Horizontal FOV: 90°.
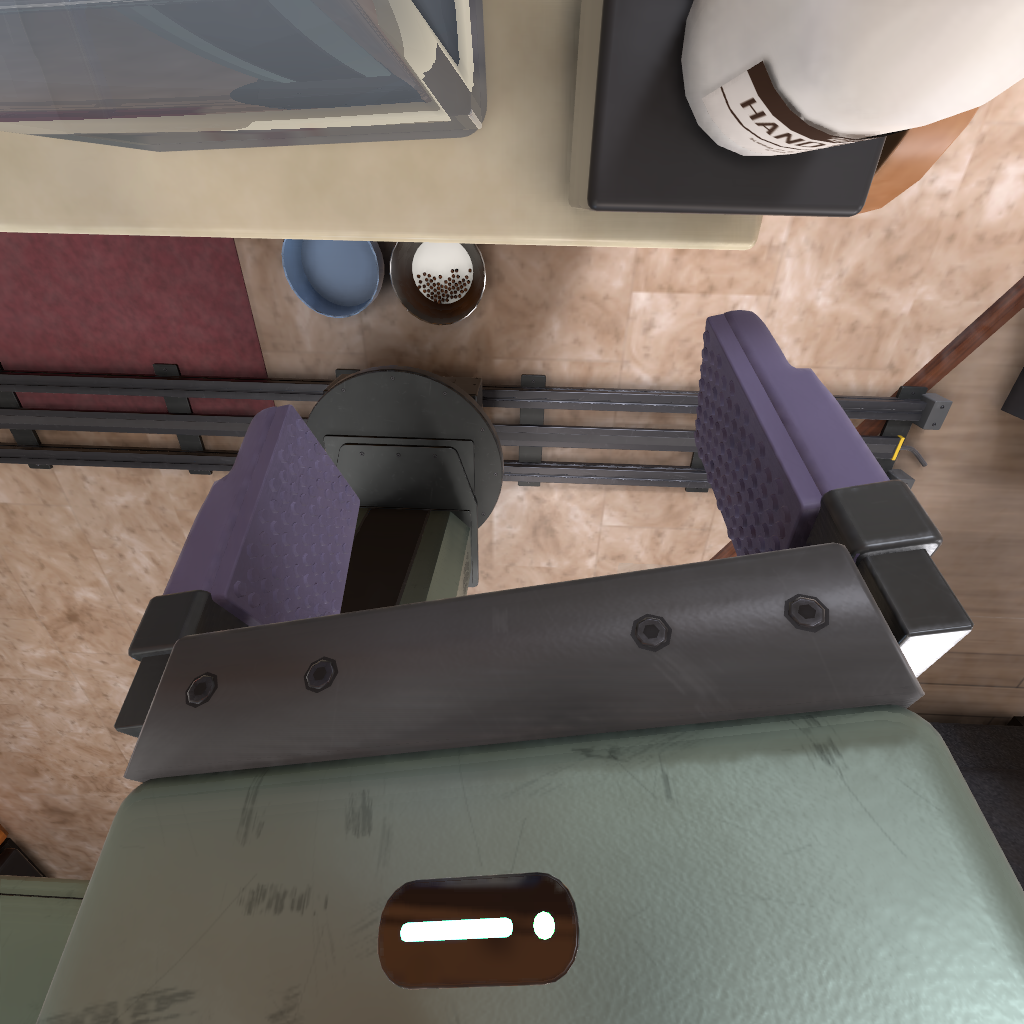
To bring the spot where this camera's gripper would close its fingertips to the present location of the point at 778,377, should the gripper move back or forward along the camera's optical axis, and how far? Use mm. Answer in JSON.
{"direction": "back", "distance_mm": 38}

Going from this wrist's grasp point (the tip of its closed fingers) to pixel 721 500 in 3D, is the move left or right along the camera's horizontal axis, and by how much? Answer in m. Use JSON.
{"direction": "right", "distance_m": 0.051}

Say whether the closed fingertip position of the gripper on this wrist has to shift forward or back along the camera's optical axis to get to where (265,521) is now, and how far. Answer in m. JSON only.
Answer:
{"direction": "back", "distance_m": 0.026}

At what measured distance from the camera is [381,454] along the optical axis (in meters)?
1.07

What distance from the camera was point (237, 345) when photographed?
3.988 ft

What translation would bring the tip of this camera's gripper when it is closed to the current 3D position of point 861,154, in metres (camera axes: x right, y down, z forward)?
(0.121, -0.100, 0.046)

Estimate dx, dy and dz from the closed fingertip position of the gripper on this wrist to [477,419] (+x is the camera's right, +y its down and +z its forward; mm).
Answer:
(-68, -165, 910)

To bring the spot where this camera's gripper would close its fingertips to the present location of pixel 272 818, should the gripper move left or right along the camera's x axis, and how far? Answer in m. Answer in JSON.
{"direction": "left", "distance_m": 0.025}

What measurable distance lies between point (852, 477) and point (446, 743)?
0.07 metres

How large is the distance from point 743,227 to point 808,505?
0.29 metres

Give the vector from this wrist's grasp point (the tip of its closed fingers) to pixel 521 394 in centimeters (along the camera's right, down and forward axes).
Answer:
(2.4, -25.6, 108.4)

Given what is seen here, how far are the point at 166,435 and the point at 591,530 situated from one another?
1168 mm

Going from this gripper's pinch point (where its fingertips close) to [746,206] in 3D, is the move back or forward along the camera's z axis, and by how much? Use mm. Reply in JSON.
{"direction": "forward", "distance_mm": 55}

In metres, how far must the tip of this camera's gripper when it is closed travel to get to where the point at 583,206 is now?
0.14

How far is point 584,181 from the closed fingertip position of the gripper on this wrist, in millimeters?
130

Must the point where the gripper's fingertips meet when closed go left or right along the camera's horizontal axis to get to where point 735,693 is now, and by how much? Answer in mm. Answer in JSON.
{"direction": "right", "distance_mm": 26}

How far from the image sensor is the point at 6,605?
169.3 centimetres

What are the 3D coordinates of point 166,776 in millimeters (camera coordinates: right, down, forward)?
(-44, 34, 65)

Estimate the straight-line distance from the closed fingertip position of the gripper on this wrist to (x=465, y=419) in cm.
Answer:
93.0

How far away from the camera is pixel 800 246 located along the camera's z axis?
1068 millimetres
